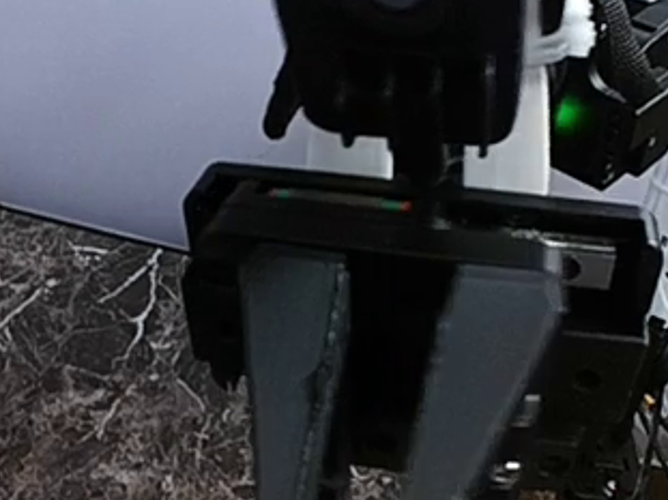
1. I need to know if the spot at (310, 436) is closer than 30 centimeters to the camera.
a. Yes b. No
a
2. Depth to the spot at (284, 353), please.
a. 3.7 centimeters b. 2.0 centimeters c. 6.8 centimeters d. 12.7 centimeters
d
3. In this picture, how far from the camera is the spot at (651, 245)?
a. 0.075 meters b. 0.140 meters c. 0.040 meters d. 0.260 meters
b
